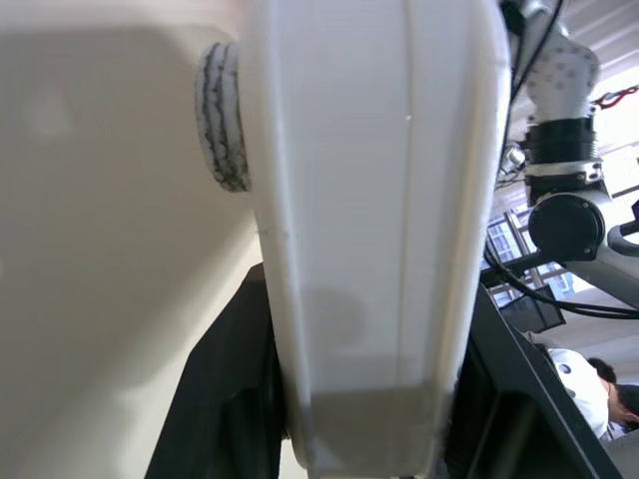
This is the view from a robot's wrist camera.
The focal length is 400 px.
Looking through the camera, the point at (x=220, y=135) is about 5.9 cm away.
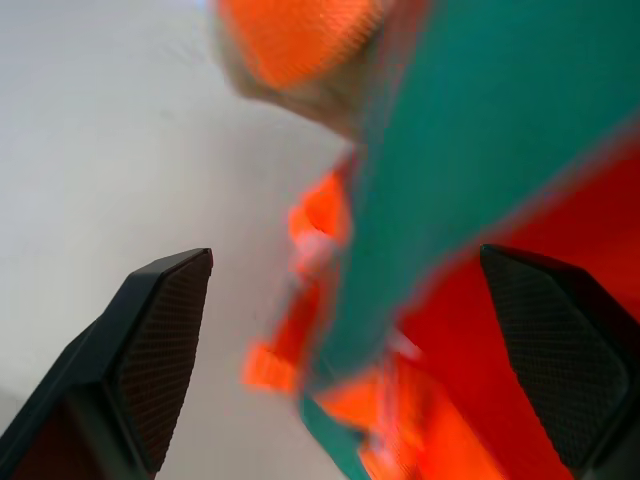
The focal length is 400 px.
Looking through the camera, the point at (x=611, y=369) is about 6.1 cm away.
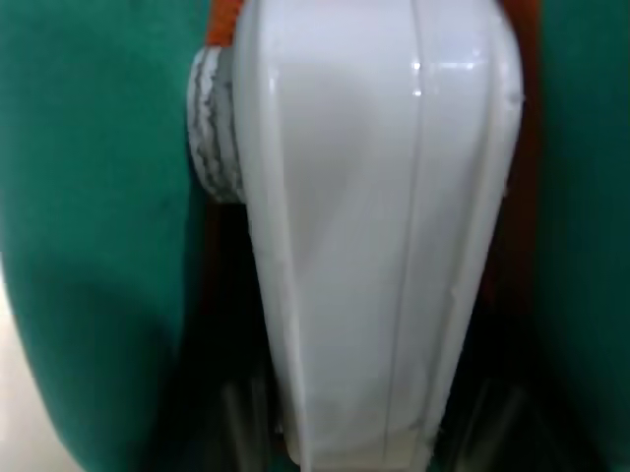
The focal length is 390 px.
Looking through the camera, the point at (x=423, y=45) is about 4.8 cm away.
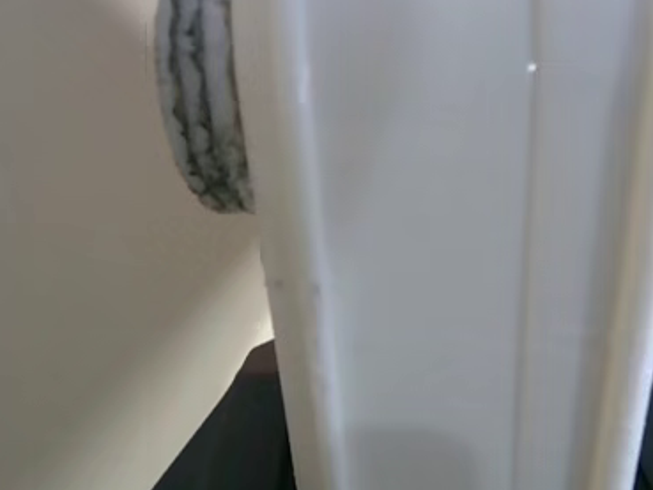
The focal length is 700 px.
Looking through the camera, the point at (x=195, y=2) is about 6.3 cm away.
